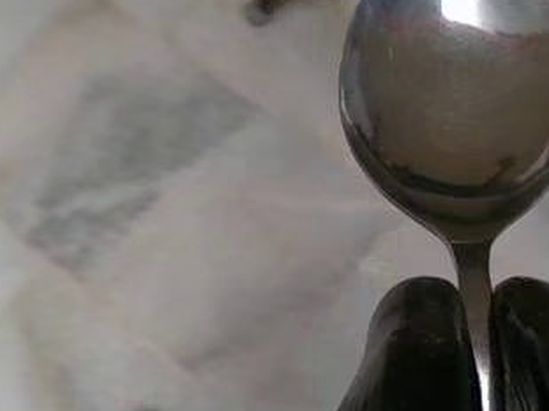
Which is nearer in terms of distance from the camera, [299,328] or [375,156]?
[375,156]

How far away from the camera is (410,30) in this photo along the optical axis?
11.2 cm

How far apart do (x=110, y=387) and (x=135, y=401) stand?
29 mm

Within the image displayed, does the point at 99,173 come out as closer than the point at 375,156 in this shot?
No

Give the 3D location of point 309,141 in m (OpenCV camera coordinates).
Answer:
(0.037, -0.063, 0.721)

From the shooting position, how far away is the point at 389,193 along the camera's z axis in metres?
0.117

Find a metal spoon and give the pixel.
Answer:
(458,67)

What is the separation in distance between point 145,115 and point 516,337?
73.6cm

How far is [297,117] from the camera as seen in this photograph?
73.6 centimetres

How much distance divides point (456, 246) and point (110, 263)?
65.0cm

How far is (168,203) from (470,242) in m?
0.641

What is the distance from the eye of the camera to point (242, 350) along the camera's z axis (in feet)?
2.189

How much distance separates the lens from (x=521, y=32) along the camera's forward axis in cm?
11.0

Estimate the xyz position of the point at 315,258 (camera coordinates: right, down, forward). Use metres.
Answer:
(0.040, 0.051, 0.678)

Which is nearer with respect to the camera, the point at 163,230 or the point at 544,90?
the point at 544,90

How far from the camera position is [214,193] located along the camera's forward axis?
28.57 inches

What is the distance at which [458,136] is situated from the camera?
4.33 inches

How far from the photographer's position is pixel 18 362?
0.716 metres
